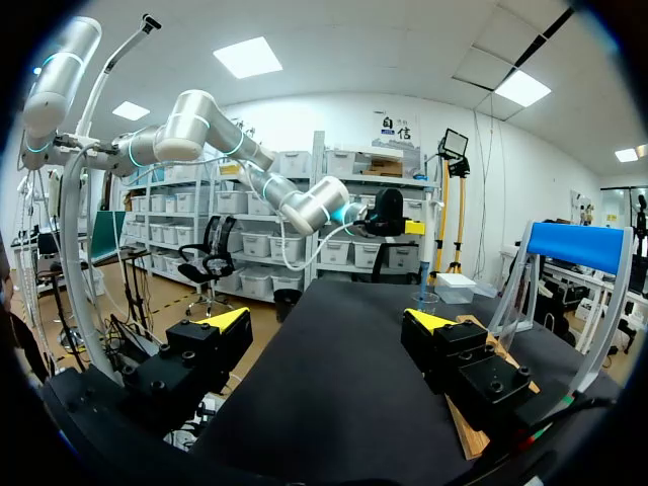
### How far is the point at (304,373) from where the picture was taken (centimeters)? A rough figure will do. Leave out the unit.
28

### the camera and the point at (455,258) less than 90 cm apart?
No.

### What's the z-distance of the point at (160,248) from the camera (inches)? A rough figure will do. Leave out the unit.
101

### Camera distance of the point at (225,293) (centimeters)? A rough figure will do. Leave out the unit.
222

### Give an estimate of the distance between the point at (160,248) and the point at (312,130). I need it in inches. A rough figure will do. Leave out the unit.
112

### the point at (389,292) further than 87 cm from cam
No.

